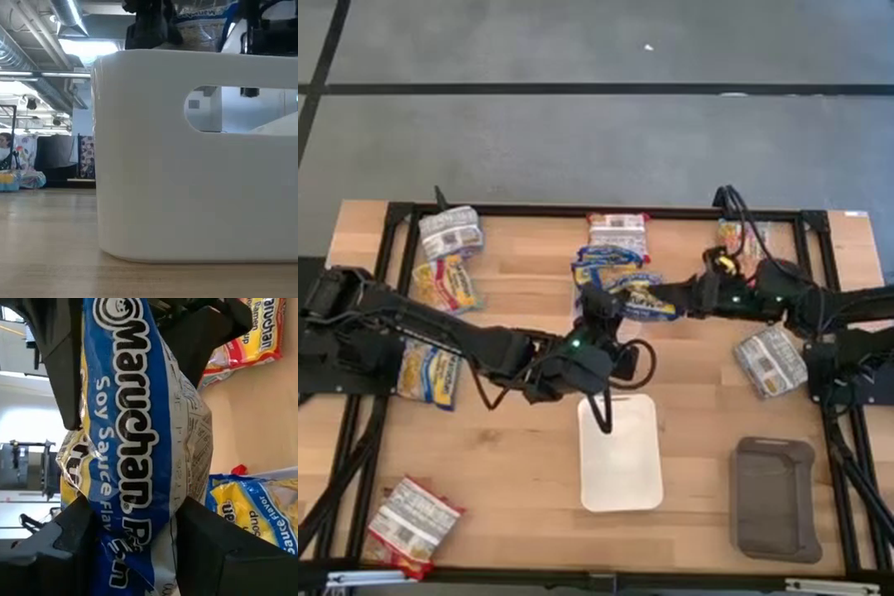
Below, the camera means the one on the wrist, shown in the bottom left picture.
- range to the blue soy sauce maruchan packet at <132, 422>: 7 cm
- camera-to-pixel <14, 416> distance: 341 cm
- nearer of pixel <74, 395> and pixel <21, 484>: Pixel <74, 395>
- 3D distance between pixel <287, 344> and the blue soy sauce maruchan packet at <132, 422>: 35 cm
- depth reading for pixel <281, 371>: 37 cm
